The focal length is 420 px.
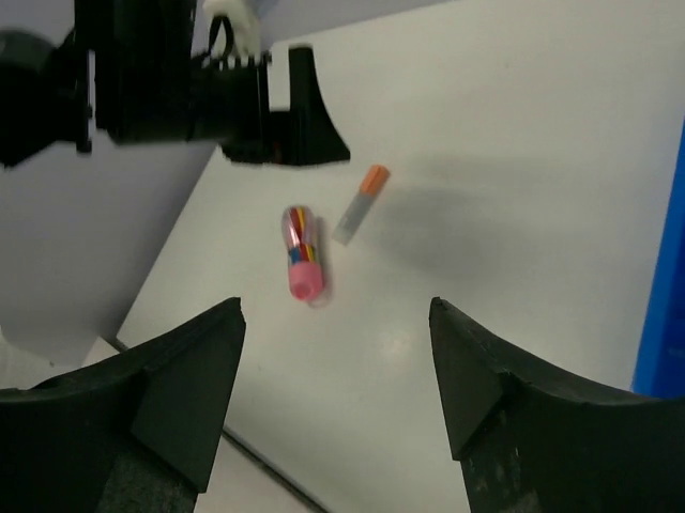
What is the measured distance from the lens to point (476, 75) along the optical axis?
0.538 meters

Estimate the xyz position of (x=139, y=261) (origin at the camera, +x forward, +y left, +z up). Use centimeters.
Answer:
(83.8, 42.6, -1.6)

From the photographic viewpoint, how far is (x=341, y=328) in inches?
19.50

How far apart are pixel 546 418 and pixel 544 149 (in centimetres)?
44.0

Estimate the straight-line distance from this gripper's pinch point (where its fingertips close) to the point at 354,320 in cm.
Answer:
34.6

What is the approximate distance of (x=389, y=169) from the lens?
1.830 feet

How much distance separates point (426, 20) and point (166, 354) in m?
0.684

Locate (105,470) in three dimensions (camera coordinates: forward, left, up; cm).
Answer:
(6.7, 4.0, -3.5)

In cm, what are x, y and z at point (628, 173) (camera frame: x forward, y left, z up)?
(38.3, -25.5, 7.4)

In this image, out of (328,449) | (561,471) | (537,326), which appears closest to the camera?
(561,471)

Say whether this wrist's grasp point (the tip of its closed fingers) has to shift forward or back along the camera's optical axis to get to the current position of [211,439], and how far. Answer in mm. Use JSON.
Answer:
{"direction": "back", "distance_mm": 34}

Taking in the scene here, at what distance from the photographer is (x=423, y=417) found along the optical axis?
40.0cm

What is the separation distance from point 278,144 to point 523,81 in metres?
0.314

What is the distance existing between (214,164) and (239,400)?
487 millimetres

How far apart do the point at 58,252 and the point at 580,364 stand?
0.812 meters

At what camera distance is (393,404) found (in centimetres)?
42.2

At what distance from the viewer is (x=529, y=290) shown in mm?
392

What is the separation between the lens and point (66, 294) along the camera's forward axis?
75.3cm

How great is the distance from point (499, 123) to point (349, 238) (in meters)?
0.227

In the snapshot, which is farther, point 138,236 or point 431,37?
point 138,236

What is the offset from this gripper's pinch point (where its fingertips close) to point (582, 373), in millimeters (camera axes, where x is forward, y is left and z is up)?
(192, -195, -79)

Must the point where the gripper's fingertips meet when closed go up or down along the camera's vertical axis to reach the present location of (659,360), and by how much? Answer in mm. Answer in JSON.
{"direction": "down", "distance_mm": 47}

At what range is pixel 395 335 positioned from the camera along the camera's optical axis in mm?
452

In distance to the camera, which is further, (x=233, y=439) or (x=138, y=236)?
(x=138, y=236)

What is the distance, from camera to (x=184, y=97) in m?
0.306

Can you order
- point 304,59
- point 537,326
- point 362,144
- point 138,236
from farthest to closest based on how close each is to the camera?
point 138,236
point 362,144
point 537,326
point 304,59

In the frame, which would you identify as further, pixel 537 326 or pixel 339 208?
pixel 339 208
